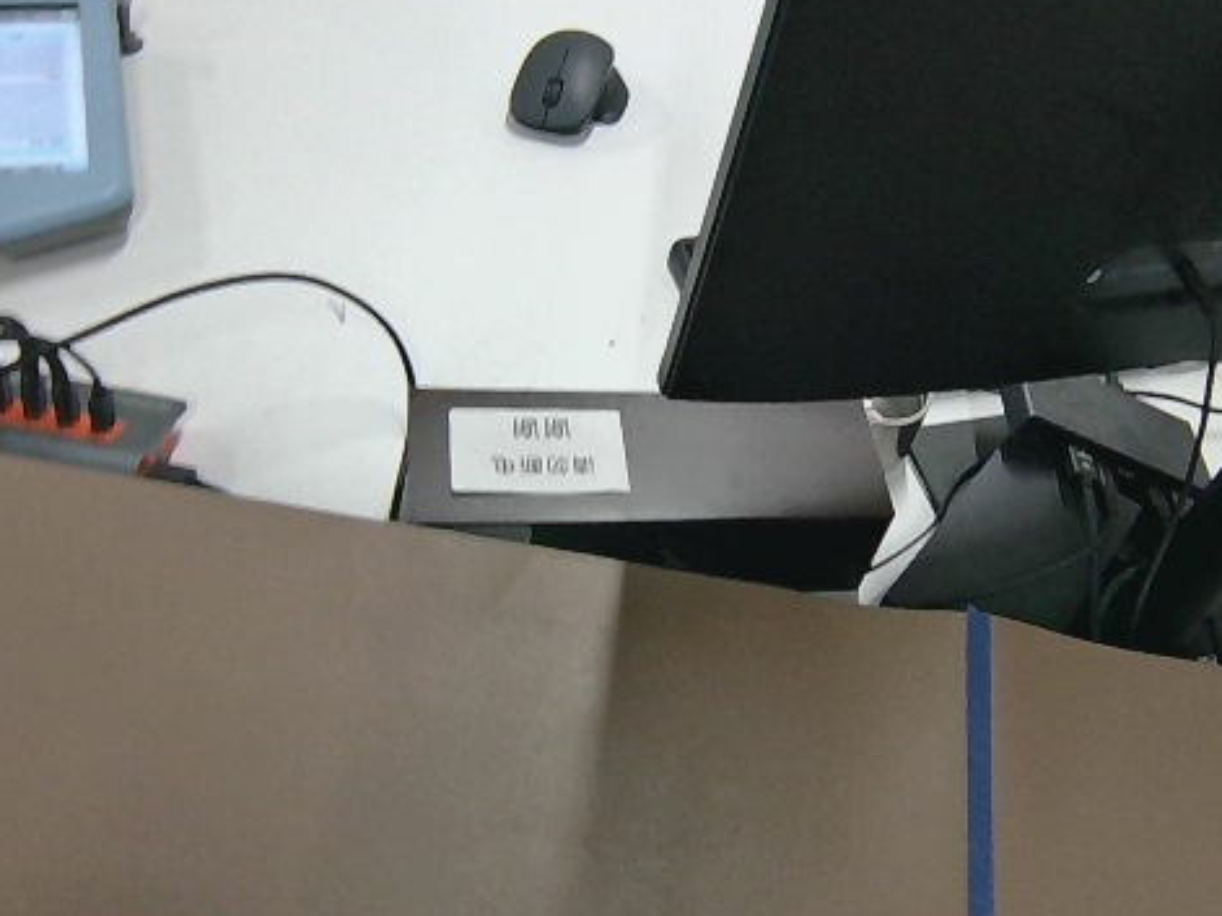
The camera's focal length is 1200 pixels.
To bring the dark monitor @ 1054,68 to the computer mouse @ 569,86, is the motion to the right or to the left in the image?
Left.
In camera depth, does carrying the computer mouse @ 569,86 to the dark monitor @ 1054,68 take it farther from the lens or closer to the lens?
Closer.
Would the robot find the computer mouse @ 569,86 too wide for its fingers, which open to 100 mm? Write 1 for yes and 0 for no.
0
